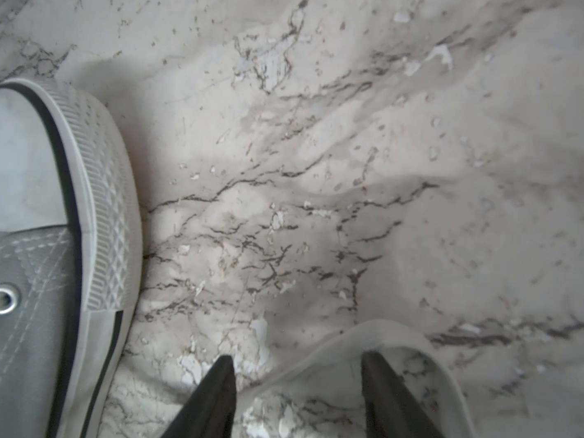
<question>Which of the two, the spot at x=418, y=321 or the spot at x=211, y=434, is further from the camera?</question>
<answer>the spot at x=418, y=321</answer>
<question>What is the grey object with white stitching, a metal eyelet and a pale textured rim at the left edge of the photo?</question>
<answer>It is a shoe.</answer>
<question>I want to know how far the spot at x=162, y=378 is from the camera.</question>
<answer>about 0.125m</answer>
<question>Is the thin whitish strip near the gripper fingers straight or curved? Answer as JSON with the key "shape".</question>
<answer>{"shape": "curved"}</answer>
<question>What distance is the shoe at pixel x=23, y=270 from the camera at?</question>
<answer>about 0.095m</answer>
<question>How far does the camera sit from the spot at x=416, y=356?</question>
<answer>about 0.095m</answer>
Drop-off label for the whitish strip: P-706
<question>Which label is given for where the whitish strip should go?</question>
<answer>The whitish strip should go to P-706.</answer>
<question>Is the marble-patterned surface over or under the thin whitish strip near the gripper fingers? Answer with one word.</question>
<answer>Under</answer>
